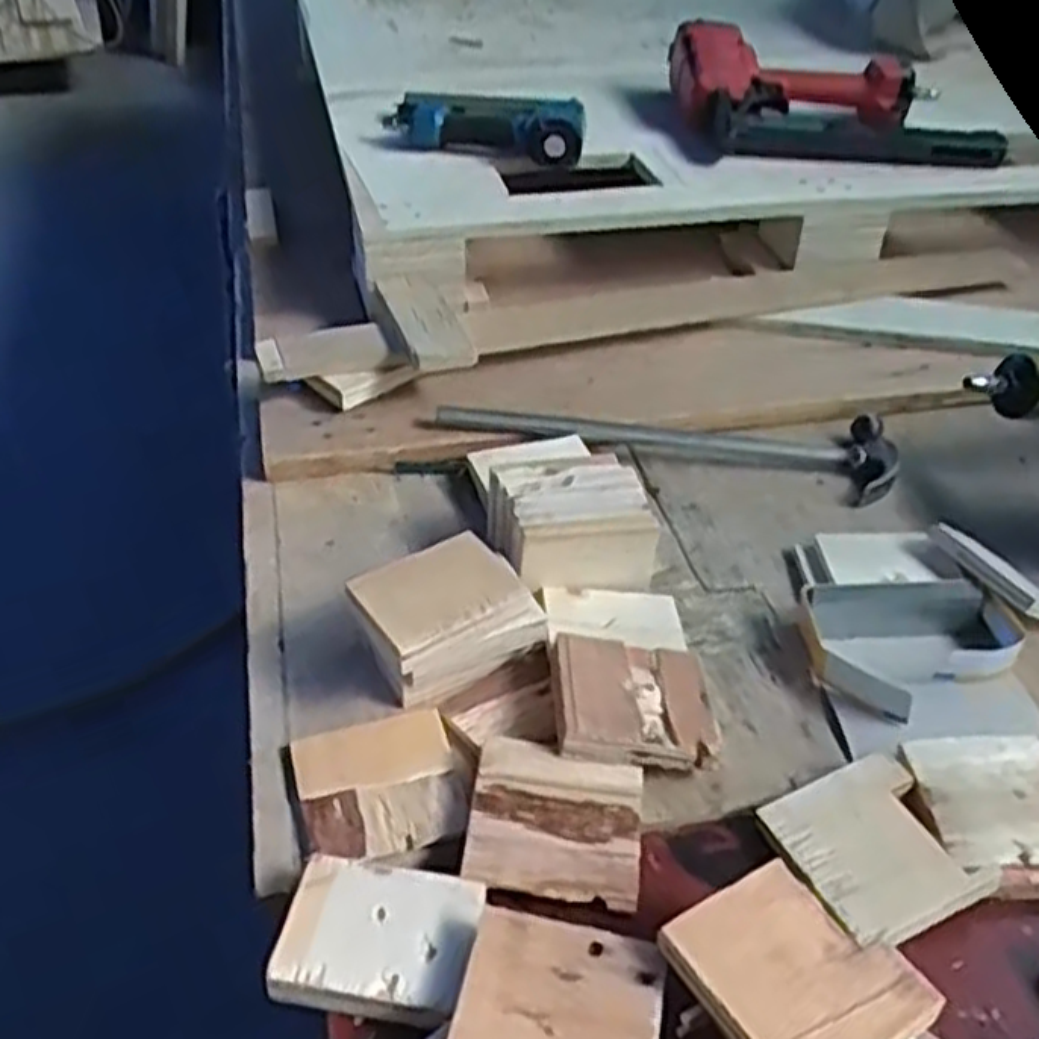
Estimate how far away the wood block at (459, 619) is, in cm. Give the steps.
Edges: (377, 664), (528, 589)
Actual size parallel to the image plane ≈ 10.5 cm
Apparent size = √((528 - 377)² + (664 - 589)²) = 169 px
Focal length ≈ 1040 px
Depth = focal length × actual size / apparent size = 1040 × 10.5 / 169 = 64.6 cm
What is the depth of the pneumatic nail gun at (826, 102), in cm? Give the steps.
Edges: (669, 76), (1008, 146)
Actual size parallel to the image plane ≈ 36.4 cm
Apparent size = √((1008 - 669)² + (146 - 76)²) = 346 px
Depth = focal length × actual size / apparent size = 1040 × 36.4 / 346 = 109.4 cm
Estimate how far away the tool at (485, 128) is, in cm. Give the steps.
Edges: (383, 124), (585, 130)
Actual size parallel to the image plane ≈ 20.4 cm
Apparent size = √((585 - 383)² + (130 - 124)²) = 202 px
Depth = focal length × actual size / apparent size = 1040 × 20.4 / 202 = 105.0 cm
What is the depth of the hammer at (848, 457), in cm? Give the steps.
Edges: (432, 425), (885, 434)
Actual size parallel to the image plane ≈ 35.9 cm
Apparent size = √((885 - 432)² + (434 - 425)²) = 453 px
Depth = focal length × actual size / apparent size = 1040 × 35.9 / 453 = 82.4 cm
